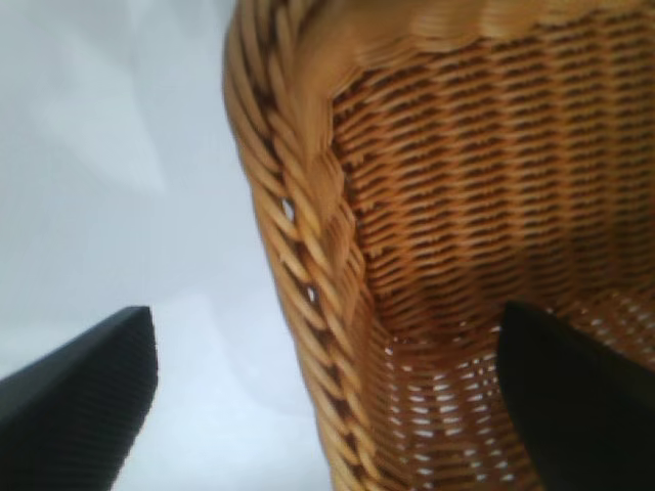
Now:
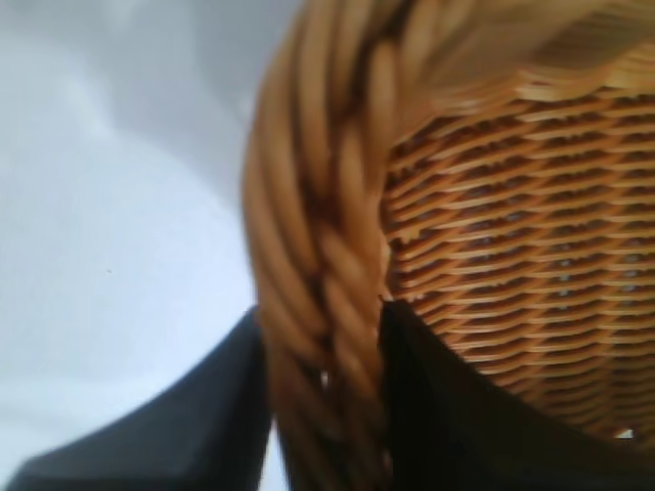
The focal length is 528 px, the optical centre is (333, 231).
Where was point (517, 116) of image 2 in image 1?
[424, 64]
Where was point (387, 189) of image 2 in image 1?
[336, 126]
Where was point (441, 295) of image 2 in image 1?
[386, 204]
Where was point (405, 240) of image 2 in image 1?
[354, 164]
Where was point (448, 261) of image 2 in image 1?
[388, 177]
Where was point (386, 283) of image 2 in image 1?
[344, 199]
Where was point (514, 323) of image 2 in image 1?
[441, 222]
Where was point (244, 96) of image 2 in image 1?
hidden
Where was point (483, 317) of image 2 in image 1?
[418, 219]
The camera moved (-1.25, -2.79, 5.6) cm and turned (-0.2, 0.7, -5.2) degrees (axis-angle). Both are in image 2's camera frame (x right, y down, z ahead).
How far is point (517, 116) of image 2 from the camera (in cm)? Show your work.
Same point in image 1: (424, 64)
Lens distortion: small
With the camera's turn undone = (424, 64) rotated by (0.2, -0.7, 5.2) degrees = (432, 71)
Disparity in x = 432 − 517 = -85 px
Pixels from centre = 432 − 333 = 99 px
Depth = (focal length × move right − pixels from centre × move ahead) / disparity = (528 × (-1.25) − 99 × 5.6) / (-85) = (-660 − 554.4) / (-85) = -1214.4 / (-85) = 14.3 cm
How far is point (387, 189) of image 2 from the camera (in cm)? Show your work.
Same point in image 1: (336, 126)
Lens distortion: small
With the camera's turn undone = (336, 126) rotated by (0.2, -0.7, 5.2) degrees = (339, 125)
Disparity in y = 125 − 189 = -64 px
Pixels from centre = 125 − 231 = -106 px
Depth = (focal length × move down − pixels from centre × move ahead) / disparity = (528 × (-2.79) − (-106) × 5.6) / (-64) = (-1473.12 − (-593.6)) / (-64) = -879.52 / (-64) = 13.7 cm
